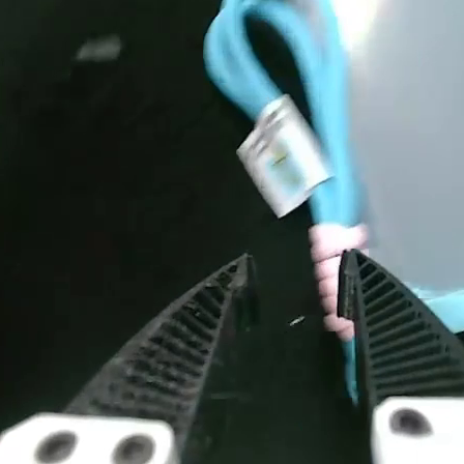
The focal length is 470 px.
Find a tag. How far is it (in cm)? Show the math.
Position in the image: (285, 157)
Opposite edges: (259, 120), (309, 196)
Span in pixels = √((309 − 259)² + (196 − 120)²) = 91 px
Real span ≈ 3.1 cm
Distance from the camera = focal length × real span / span in pixels = 470 × 3.1 / 91 = 16.0 cm
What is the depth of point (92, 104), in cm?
17.7
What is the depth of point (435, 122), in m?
0.17
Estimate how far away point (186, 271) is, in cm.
16.4
